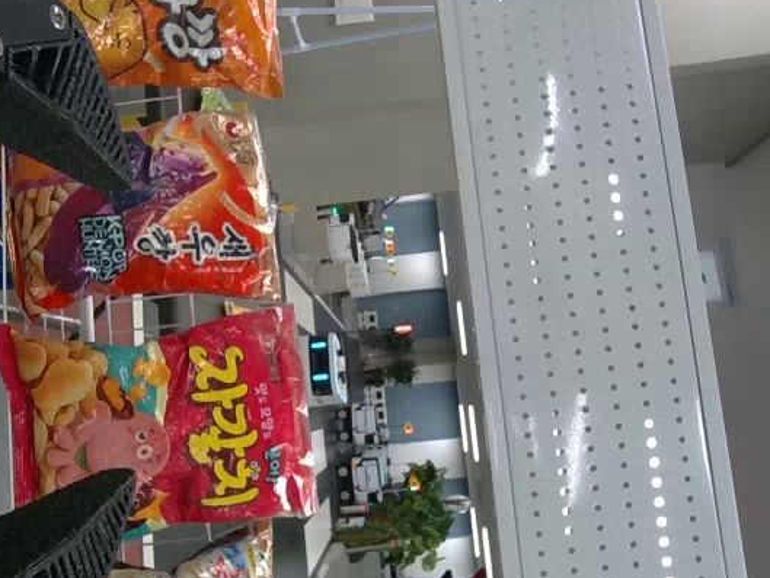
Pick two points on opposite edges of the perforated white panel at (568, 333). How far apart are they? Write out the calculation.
Actual span ~ 19.7 cm
Opposite edges: (469, 349), (708, 313)
Apparent span = sqrt((708 - 469)**2 + (349 - 313)**2) = 242 px
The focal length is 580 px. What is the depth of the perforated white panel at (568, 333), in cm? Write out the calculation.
Distance from the camera = focal length * actual span / apparent span = 580 * 19.7 / 242 = 47.2 cm
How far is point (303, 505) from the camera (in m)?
0.478
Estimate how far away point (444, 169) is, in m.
2.196
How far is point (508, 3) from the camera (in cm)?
50.5
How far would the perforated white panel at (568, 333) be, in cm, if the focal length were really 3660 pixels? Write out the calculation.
Distance from the camera = focal length * actual span / apparent span = 3660 * 19.7 / 242 = 297.9 cm
